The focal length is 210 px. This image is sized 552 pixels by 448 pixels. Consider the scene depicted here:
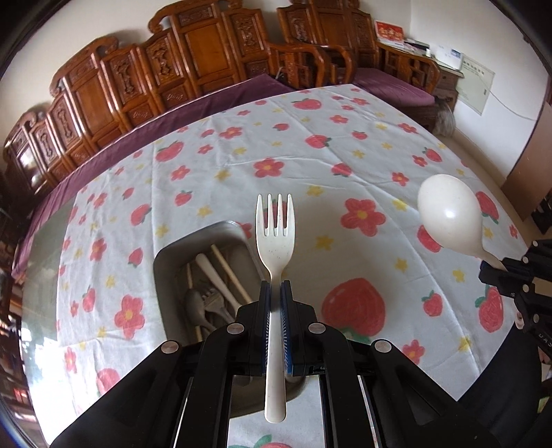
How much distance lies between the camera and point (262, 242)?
13.8 cm

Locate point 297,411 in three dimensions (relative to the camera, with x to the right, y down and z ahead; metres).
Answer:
(0.024, 0.196, 0.172)

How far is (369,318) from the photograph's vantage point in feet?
0.722

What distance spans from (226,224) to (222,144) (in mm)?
264

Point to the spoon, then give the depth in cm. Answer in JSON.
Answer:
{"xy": [448, 215], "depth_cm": 10.3}

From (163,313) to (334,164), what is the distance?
1.142 ft

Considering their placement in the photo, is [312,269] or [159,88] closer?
[312,269]

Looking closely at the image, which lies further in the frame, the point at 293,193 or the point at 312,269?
the point at 293,193

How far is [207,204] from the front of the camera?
1.110 feet

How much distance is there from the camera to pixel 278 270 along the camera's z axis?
5.03 inches

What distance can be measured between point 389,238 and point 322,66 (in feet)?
2.187

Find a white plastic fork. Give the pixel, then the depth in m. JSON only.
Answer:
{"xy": [275, 234], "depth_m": 0.141}

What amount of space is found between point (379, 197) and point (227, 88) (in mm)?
1029

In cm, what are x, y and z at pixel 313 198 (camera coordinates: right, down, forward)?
(5.8, -5.5, 31.9)

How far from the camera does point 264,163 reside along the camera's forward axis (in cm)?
37.4

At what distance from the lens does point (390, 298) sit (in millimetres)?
228

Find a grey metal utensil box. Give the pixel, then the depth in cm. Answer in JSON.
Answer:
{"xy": [162, 275], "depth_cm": 23.5}

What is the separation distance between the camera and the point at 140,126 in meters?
0.857

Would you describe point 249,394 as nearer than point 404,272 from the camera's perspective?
Yes

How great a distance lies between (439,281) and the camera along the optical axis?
225 mm
